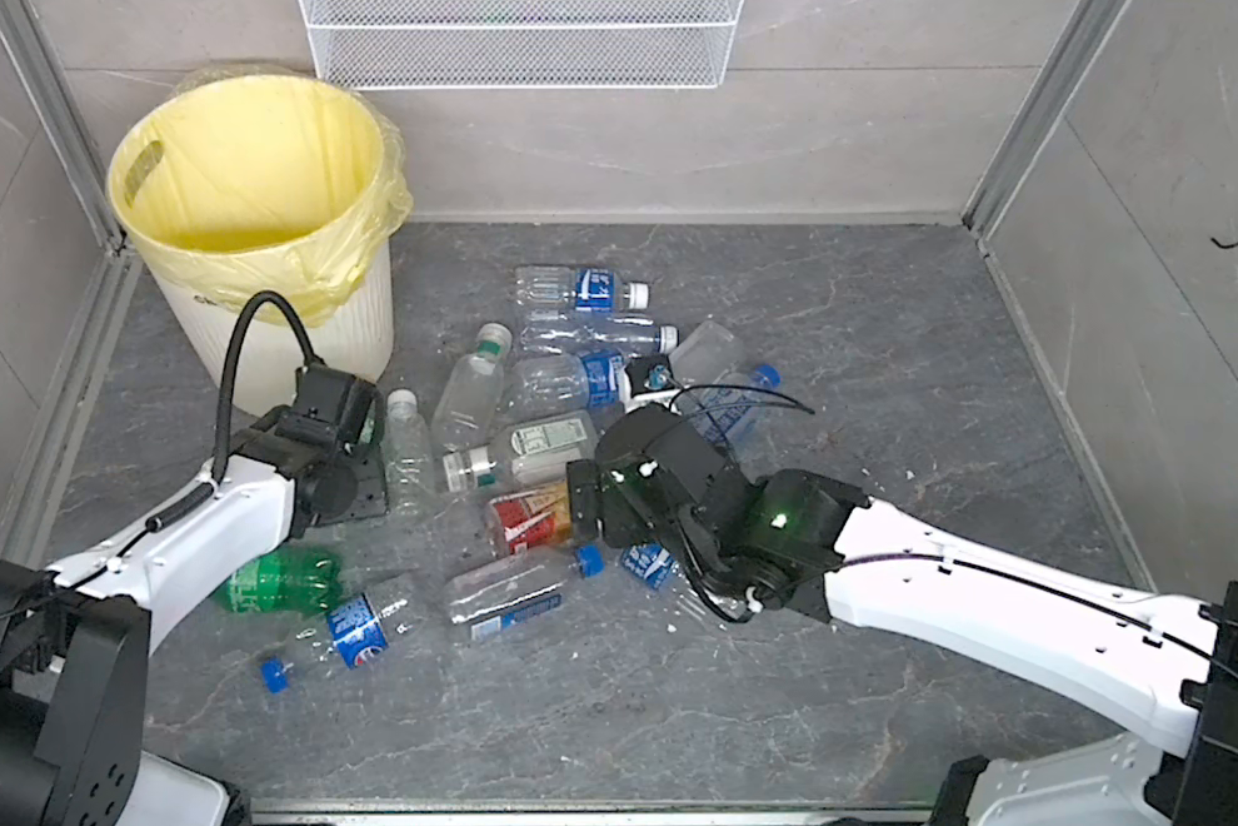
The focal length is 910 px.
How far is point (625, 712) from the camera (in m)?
0.836
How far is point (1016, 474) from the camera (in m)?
0.999
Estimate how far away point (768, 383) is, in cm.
103.1
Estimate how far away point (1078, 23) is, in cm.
102.9
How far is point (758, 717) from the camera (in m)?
0.832
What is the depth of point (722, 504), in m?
0.596
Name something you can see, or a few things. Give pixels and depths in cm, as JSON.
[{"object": "Pepsi bottle blue cap", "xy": [357, 630], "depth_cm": 82.7}]
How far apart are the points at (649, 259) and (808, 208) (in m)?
0.251
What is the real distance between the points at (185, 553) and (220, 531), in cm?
3.6
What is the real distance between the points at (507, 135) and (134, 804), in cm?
83.2
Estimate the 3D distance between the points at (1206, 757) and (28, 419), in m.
1.116
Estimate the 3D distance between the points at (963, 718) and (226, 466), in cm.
69.6
